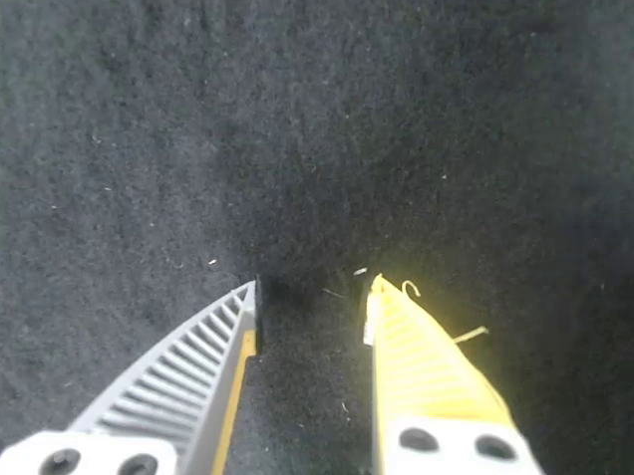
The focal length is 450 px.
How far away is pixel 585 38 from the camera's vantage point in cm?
11.6

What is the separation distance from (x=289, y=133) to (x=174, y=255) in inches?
1.80

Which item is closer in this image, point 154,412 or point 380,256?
point 154,412

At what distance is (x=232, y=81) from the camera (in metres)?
0.116

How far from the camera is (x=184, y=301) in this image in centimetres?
12.7

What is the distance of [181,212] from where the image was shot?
12.2 centimetres

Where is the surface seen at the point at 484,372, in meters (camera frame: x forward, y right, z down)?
(0.133, 0.048, 0.039)

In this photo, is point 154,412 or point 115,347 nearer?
point 154,412

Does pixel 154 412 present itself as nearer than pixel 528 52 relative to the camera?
Yes

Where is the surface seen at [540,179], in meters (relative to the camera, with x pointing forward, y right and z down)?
(0.122, 0.059, -0.015)

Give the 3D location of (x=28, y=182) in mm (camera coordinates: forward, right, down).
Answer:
(120, -78, -15)

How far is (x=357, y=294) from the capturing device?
12.7 centimetres

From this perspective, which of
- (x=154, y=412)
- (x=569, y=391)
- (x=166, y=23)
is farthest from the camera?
(x=569, y=391)

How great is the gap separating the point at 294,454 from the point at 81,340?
0.231 ft

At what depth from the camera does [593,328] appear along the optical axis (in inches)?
5.12

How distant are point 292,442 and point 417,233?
72mm

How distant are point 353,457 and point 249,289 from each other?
6.2 cm

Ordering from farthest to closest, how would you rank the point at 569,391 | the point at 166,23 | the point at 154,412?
1. the point at 569,391
2. the point at 166,23
3. the point at 154,412

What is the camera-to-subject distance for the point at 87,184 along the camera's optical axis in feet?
0.395

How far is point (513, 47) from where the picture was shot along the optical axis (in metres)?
0.116

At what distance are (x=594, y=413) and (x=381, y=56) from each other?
0.119 metres

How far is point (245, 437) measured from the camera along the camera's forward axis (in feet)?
0.443

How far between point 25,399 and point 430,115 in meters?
0.141
